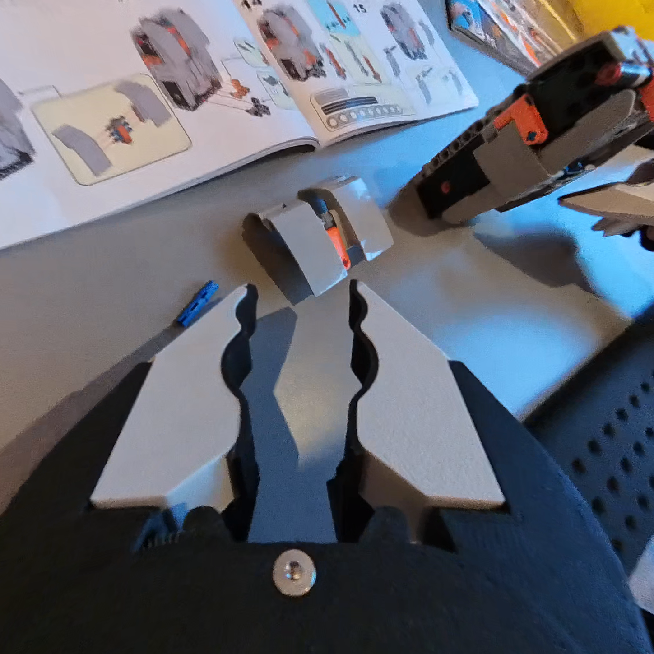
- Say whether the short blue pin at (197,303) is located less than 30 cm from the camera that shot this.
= yes
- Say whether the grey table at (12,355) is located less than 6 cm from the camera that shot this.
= no
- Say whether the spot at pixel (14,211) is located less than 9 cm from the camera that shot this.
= no
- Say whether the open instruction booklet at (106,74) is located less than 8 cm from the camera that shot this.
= no
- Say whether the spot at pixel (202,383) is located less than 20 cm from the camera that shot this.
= yes
